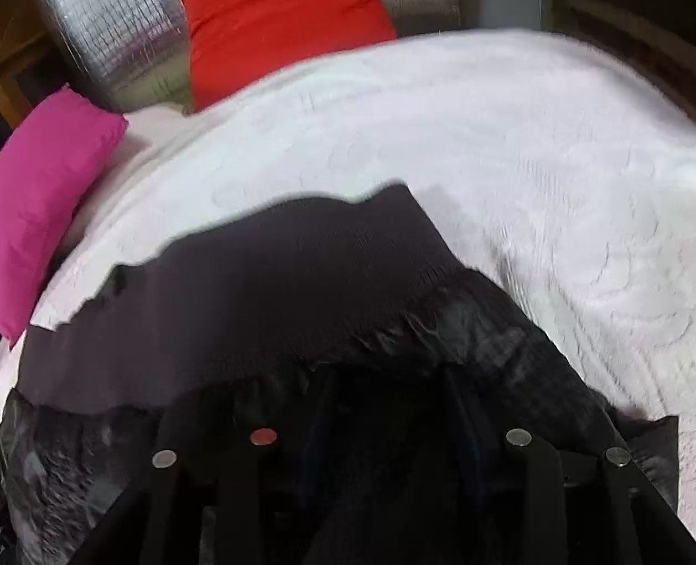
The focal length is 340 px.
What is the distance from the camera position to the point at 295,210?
0.176 meters

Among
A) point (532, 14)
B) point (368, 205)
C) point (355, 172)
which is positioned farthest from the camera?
point (532, 14)

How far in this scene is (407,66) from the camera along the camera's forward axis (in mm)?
345

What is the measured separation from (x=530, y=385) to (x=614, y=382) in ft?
0.184

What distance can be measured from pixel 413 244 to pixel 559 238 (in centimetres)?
8.9

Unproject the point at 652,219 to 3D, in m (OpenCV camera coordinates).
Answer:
(0.190, -0.041, 0.147)

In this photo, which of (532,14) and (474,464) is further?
(532,14)

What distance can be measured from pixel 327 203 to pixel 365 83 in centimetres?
24.1

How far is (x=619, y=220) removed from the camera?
156 millimetres

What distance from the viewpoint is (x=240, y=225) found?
0.567 ft

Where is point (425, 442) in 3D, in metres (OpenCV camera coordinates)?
(0.026, 0.056, 0.107)

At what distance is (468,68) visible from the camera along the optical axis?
0.306m

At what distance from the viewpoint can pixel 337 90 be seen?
34.6cm

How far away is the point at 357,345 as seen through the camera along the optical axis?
13.0 centimetres

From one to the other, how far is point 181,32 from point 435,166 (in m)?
0.821

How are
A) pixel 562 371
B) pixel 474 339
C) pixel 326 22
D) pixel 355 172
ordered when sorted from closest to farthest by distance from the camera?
1. pixel 562 371
2. pixel 474 339
3. pixel 355 172
4. pixel 326 22

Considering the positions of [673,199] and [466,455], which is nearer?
[466,455]

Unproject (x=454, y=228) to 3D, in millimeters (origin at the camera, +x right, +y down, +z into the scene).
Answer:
(62, -32, 190)

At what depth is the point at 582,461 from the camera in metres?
0.058

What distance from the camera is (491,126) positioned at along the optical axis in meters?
0.235

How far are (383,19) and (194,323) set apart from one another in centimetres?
61.9

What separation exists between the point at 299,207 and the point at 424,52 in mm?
347
